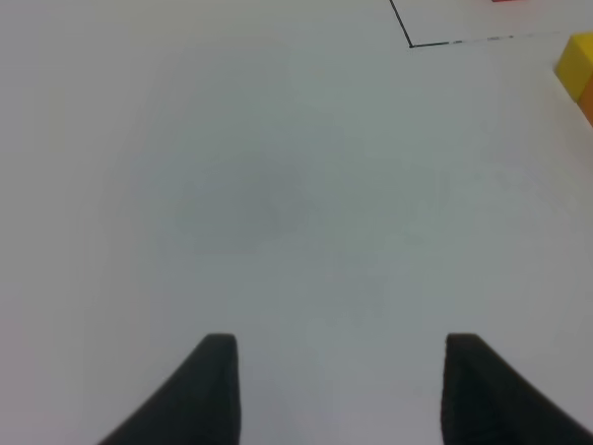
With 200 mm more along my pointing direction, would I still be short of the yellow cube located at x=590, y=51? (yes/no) Yes
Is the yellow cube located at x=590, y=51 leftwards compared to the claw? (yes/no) No
